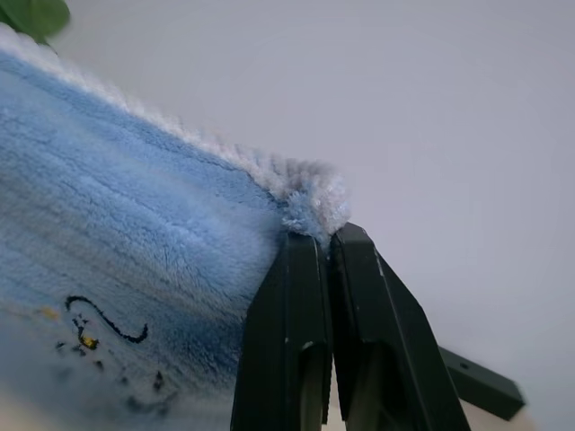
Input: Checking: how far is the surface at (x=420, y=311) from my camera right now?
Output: Around 6.7 centimetres.
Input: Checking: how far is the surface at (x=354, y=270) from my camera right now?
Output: Around 7.2 centimetres.
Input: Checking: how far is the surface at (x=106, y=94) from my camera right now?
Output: Around 10.9 centimetres.
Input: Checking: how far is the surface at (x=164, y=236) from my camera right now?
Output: Around 9.0 centimetres.
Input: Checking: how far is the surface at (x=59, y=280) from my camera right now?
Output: Around 10.0 centimetres.
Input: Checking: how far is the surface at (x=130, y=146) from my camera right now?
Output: Around 10.2 centimetres.
